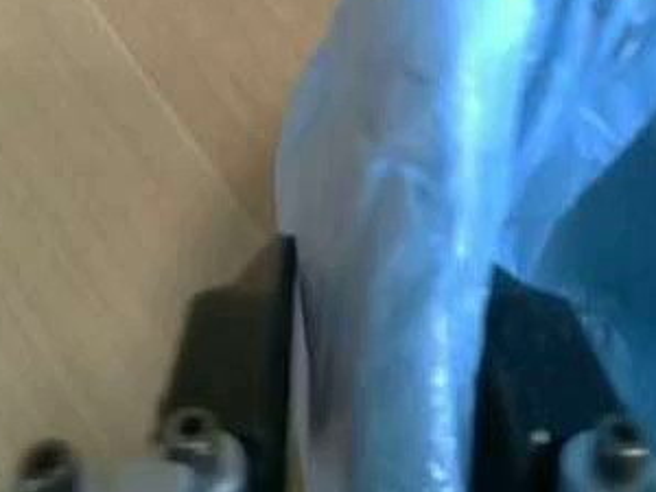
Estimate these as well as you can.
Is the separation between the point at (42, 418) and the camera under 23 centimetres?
No.
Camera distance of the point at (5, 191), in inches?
About 12.6 inches.
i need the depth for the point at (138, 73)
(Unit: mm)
About 340 millimetres.
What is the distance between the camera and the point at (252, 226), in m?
About 0.325 metres.
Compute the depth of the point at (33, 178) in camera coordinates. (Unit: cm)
About 32.4 centimetres.
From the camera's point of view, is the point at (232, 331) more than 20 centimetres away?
No.
